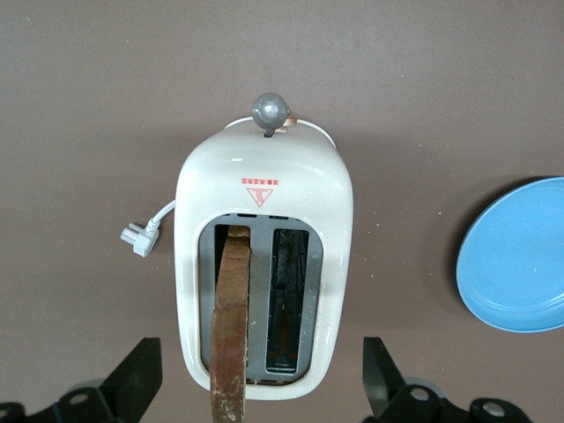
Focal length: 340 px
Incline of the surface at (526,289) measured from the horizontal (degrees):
2
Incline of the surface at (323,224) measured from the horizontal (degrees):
5
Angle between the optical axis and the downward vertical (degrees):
19
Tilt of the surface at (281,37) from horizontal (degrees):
0
